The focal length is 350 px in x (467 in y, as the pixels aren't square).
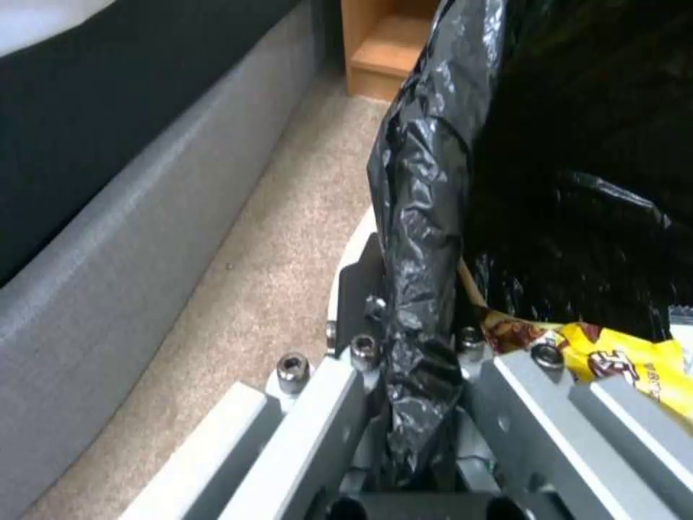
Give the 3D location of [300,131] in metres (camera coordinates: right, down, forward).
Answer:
(-0.092, -0.209, 0.739)

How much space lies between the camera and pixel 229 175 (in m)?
0.570

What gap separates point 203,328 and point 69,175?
21.8 centimetres

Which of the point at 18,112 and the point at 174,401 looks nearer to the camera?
the point at 18,112

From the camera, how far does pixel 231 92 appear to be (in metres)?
0.537

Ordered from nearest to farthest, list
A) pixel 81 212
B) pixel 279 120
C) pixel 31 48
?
1. pixel 31 48
2. pixel 81 212
3. pixel 279 120

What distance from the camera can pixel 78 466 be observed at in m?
0.428

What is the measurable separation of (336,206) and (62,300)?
0.380m

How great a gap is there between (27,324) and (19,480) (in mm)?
145

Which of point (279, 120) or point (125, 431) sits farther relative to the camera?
point (279, 120)

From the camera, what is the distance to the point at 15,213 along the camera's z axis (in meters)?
0.338

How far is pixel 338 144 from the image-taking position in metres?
0.692

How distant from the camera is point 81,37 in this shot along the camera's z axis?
0.344m

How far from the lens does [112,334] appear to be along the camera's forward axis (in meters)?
0.424

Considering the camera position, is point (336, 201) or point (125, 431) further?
point (336, 201)

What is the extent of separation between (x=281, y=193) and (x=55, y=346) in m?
0.369

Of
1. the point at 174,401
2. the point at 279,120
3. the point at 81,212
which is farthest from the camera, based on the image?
the point at 279,120

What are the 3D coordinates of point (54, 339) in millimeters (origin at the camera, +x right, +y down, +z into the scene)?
(-305, 59, 364)

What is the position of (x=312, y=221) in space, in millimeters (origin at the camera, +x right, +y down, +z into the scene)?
(-53, -54, 585)

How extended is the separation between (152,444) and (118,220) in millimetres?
210

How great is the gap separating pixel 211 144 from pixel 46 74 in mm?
204

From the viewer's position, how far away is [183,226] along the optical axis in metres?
0.492

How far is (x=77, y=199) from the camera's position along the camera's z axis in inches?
15.08
